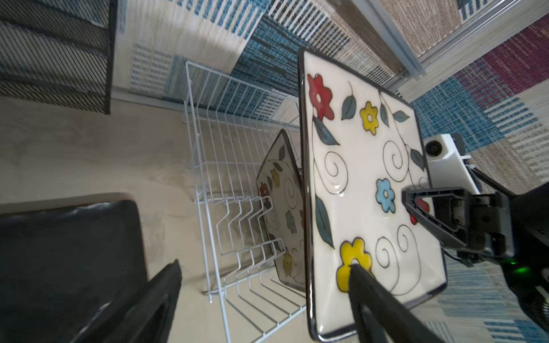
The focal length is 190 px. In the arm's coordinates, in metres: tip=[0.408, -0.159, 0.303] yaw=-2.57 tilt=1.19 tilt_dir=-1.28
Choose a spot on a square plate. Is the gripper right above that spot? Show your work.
Square plate: at (279, 208)
Going straight down, the gripper lands at: (150, 306)
Offset right in the picture ≈ 0.158 m
Offset up in the picture ≈ 0.141 m
Picture right, in the arm's axes = (cos(yaw), sin(yaw)) = (cos(-2.57), sin(-2.57)) = (-0.841, -0.541)
Picture up, in the arm's axes = (-sin(yaw), cos(yaw)) = (0.541, -0.841)
Move = offset right * picture right + offset up * picture up = 0.158 * (-0.841, -0.541) + 0.141 * (0.541, -0.841) = (-0.057, -0.204) m
New position = tip + move = (0.408, -0.159) + (-0.057, -0.204) = (0.351, -0.363) m
Distance to move = sqrt((-0.057)^2 + (-0.204)^2) = 0.212 m
Lined up (within 0.02 m)? 0.212 >= 0.02, so no
